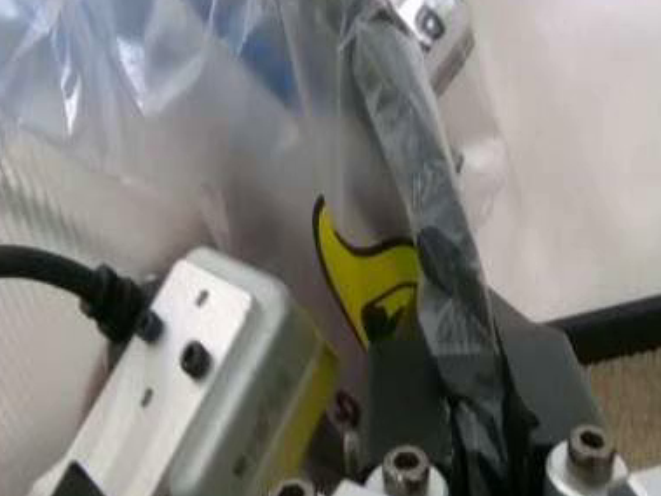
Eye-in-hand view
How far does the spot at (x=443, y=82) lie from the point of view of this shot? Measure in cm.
36.7 cm.
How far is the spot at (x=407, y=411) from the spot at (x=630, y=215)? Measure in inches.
16.9 in.
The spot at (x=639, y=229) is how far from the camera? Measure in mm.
456 mm.
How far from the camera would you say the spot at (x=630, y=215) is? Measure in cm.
45.1 cm.
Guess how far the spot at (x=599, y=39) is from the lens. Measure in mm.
387 mm.
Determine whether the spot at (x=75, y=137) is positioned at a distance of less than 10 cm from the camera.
No.
